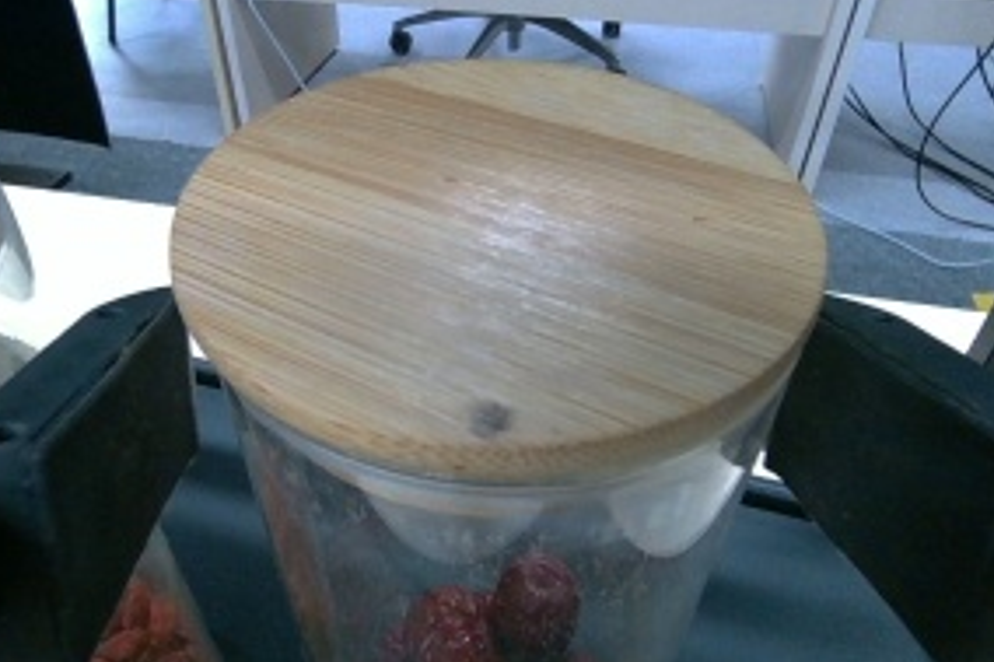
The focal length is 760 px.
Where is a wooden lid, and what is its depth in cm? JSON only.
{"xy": [498, 250], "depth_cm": 6.5}
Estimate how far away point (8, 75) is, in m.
1.331
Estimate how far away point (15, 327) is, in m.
0.104
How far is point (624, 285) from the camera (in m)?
0.061
